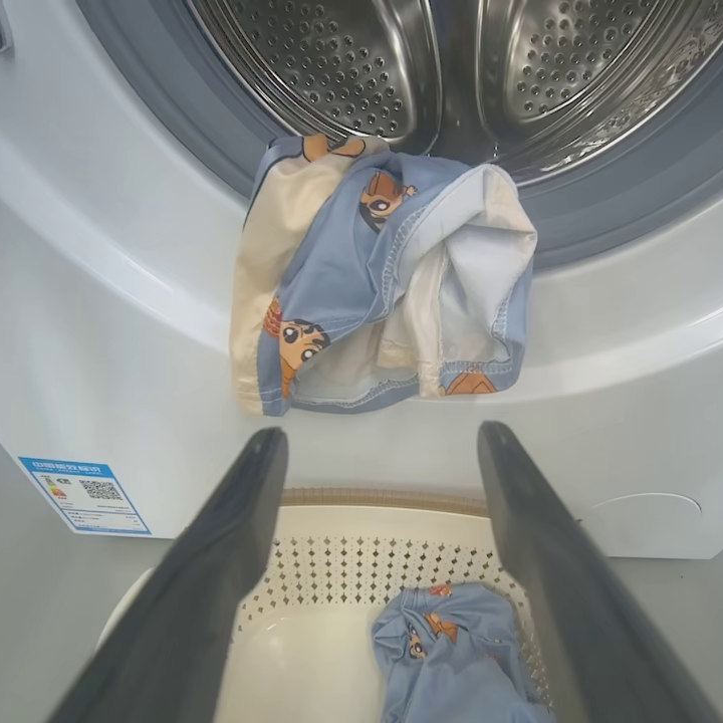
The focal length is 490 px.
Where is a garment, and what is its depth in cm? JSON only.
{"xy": [448, 649], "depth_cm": 35.2}
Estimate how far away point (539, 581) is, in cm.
7.2
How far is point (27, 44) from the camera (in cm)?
19.1
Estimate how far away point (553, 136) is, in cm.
54.2
